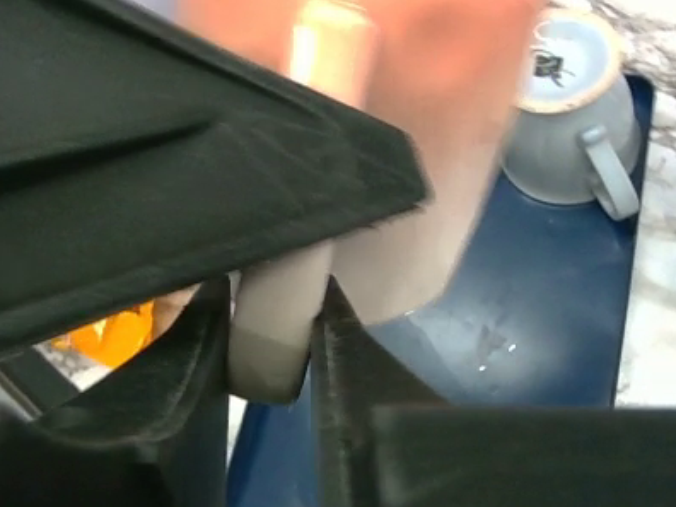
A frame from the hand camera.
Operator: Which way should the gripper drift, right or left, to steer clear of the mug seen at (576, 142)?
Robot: left
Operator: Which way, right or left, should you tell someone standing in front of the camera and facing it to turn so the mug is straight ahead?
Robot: left
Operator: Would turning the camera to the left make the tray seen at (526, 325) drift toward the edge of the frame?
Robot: yes
